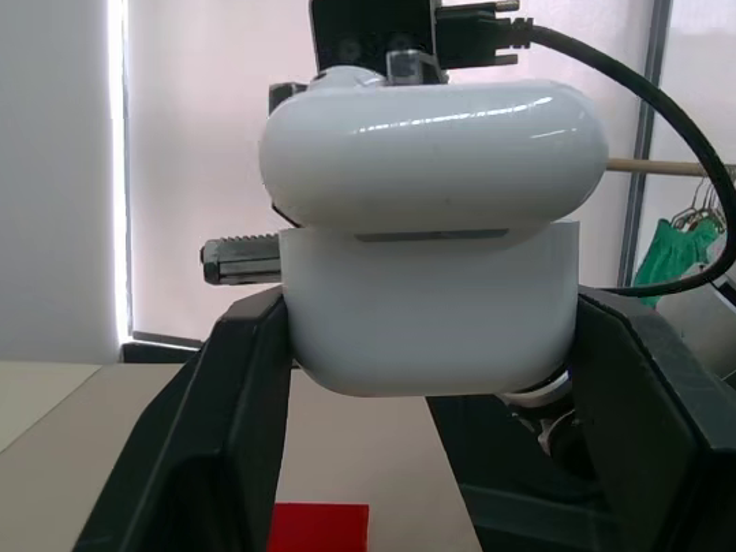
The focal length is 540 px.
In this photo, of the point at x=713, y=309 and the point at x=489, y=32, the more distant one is the point at x=713, y=309.
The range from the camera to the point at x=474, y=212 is 7 cm.
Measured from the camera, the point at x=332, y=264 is 9 cm away.
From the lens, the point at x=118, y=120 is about 102 cm away.
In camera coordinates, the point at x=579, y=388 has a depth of 9 cm.
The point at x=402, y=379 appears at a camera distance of 9 cm.
